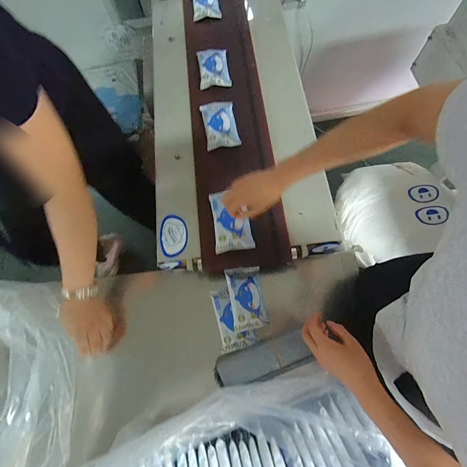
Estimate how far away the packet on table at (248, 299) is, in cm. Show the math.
Edge pixels: (241, 268), (251, 330)
Real size: about 14.3 cm
Apparent size = sqrt((251 - 241)^2 + (330 - 268)^2) = 63 px
Focal length: about 260 px
Distance = focal length * real size / apparent size = 260 * 14.3 / 63 = 59.0 cm
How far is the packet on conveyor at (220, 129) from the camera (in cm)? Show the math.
Edge pixels: (216, 101), (225, 147)
Real size: about 12.1 cm
Apparent size = sqrt((225 - 216)^2 + (147 - 101)^2) = 47 px
Distance = focal length * real size / apparent size = 260 * 12.1 / 47 = 66.9 cm
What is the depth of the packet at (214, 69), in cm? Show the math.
Edge pixels: (212, 49), (216, 86)
Real size: about 10.6 cm
Apparent size = sqrt((216 - 212)^2 + (86 - 49)^2) = 37 px
Distance = focal length * real size / apparent size = 260 * 10.6 / 37 = 74.5 cm
